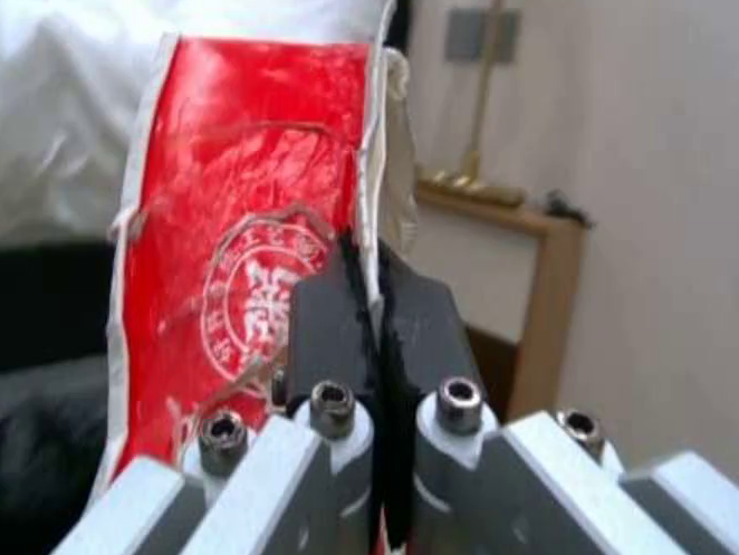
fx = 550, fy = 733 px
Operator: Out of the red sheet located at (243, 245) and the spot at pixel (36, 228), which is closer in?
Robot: the red sheet located at (243, 245)
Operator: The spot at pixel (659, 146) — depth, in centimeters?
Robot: 115.1cm
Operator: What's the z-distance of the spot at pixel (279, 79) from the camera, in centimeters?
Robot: 17.2cm
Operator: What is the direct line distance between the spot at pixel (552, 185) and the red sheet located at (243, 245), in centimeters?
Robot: 119.7cm
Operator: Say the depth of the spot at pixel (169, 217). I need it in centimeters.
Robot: 15.9cm
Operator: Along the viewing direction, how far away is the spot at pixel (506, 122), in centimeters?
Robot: 130.7cm
